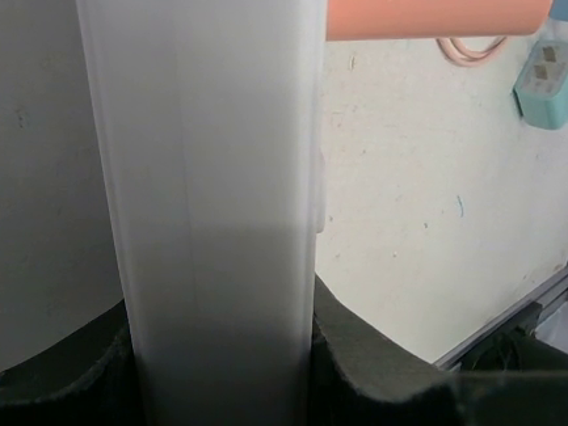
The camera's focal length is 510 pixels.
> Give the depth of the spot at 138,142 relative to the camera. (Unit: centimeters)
6.5 cm
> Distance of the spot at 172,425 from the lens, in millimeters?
89 mm
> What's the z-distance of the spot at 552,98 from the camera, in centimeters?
31.5 cm
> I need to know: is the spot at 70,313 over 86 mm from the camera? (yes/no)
yes
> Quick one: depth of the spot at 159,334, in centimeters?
8.1 cm
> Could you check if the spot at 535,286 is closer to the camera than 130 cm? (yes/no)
yes
